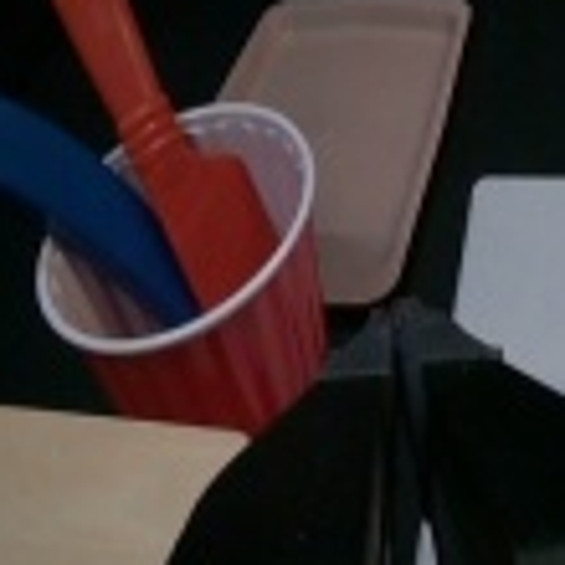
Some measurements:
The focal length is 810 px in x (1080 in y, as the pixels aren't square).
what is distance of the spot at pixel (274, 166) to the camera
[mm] 308 mm
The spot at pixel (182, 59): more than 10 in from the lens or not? yes
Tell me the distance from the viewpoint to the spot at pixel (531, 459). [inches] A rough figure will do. 3 in
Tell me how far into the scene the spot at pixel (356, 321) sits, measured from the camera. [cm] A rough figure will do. 38 cm
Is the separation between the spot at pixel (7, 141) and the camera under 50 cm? yes
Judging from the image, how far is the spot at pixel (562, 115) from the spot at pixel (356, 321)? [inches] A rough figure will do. 6 in
